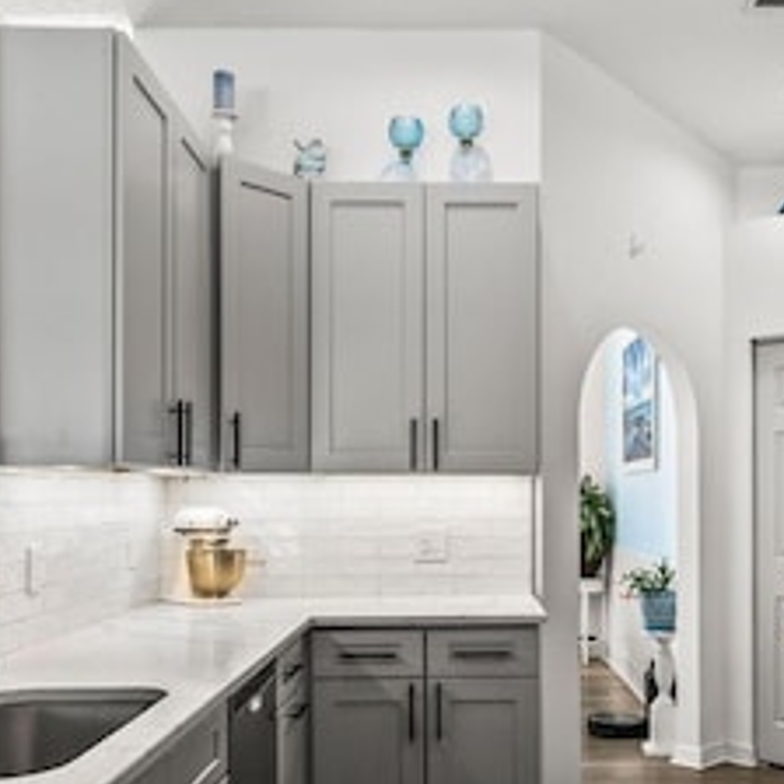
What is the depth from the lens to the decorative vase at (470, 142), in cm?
412.1
